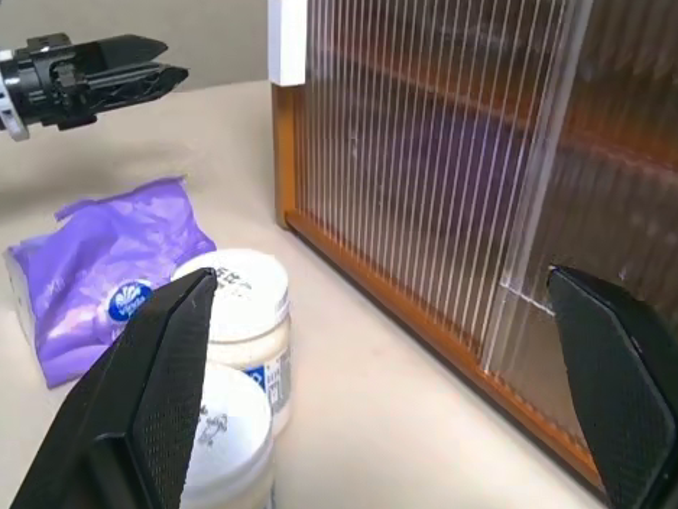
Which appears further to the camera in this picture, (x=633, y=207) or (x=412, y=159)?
(x=412, y=159)

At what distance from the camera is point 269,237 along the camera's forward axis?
45.4cm

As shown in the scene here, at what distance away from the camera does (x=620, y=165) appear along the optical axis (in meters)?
0.218

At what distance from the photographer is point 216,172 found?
21.10 inches

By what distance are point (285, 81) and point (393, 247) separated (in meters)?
0.133

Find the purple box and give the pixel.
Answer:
(113,275)

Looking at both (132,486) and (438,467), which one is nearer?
(132,486)

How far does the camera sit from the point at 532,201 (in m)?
0.254

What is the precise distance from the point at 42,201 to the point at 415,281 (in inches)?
13.08

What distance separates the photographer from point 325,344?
358 millimetres

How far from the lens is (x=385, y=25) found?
0.988 ft

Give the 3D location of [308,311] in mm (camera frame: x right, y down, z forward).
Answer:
(-20, 38, 383)

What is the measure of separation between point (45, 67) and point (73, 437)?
1.271ft

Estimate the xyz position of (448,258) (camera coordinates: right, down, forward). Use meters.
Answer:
(0.060, 0.002, 0.313)

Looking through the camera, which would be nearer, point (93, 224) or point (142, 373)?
point (142, 373)

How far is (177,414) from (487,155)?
21.8cm

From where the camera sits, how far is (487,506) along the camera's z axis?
0.889 ft

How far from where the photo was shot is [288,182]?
435 mm
